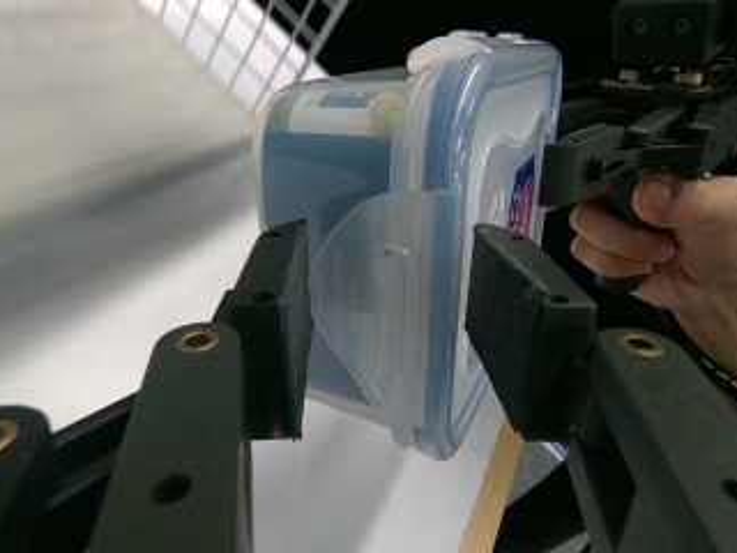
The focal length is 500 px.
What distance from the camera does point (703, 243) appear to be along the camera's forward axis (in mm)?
238

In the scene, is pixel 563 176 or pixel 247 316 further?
pixel 563 176

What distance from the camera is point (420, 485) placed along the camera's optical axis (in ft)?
0.92

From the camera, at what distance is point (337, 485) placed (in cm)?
24.9

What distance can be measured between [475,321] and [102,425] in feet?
0.23

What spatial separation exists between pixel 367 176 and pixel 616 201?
185 mm

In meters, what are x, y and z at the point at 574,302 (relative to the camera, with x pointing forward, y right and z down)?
(0.077, 0.032, 0.004)

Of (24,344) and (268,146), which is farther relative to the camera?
(24,344)

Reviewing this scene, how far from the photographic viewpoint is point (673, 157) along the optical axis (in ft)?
0.64

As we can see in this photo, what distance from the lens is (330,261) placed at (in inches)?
5.43

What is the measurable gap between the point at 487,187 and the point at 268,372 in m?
0.08

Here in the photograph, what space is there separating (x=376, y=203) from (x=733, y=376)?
27.2 centimetres

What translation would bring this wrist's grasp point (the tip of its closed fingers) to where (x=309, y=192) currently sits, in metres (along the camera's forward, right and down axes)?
(0.023, -0.023, -0.025)

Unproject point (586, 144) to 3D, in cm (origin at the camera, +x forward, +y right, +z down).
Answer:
(17.9, 7.7, -4.7)

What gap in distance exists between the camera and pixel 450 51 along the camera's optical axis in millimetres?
118

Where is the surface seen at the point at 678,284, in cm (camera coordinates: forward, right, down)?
(26.7, 16.4, 0.4)

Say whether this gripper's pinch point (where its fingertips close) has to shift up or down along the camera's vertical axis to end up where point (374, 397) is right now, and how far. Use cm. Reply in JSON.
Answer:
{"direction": "down", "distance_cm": 3.1}

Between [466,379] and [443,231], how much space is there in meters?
0.05

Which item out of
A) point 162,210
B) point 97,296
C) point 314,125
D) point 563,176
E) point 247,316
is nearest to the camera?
point 247,316

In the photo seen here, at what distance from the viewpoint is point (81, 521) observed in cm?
6.1

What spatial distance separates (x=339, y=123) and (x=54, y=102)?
227mm

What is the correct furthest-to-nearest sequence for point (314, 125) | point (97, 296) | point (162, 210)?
point (162, 210)
point (97, 296)
point (314, 125)

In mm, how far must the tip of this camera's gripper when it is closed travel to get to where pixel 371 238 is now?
17

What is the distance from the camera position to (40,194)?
0.759 feet

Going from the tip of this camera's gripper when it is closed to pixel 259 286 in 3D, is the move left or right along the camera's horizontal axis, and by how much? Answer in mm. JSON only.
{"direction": "left", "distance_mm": 26}

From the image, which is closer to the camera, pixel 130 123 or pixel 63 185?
pixel 63 185

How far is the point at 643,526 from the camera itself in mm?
57
